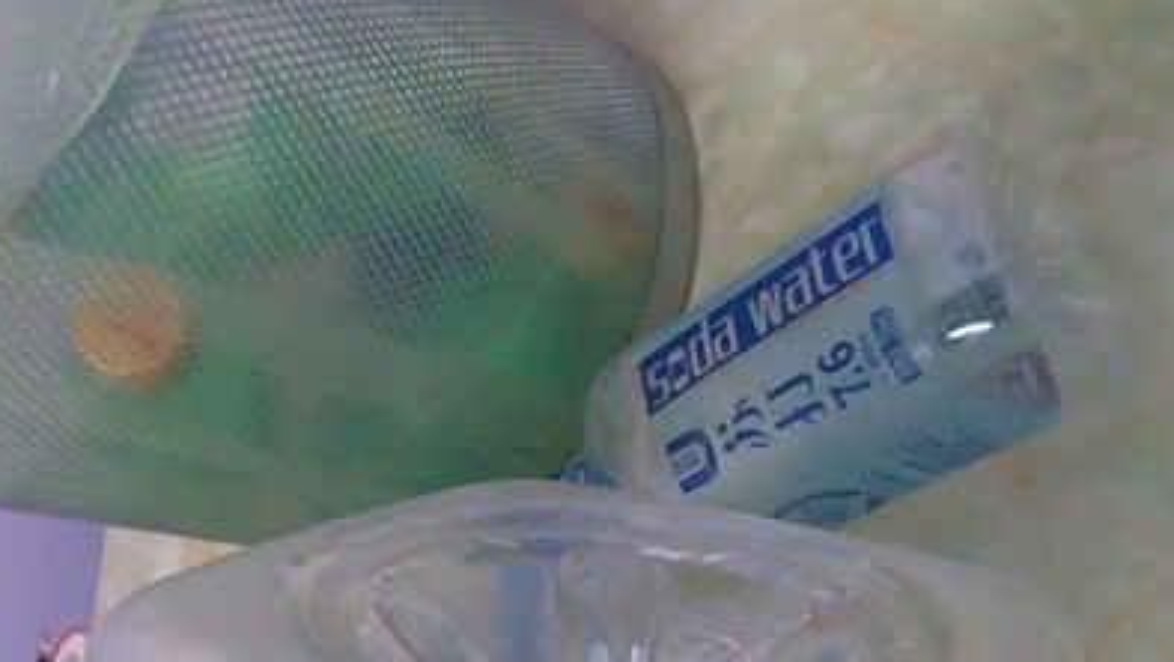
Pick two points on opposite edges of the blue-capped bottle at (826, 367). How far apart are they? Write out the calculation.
Actual size ≈ 6.4 cm
Endpoints: (756, 263), (910, 491)
Size in pixels = √((910 − 756)² + (491 − 263)²) = 275 px
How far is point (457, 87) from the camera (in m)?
0.314
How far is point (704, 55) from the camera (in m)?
0.396
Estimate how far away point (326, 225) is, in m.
0.291
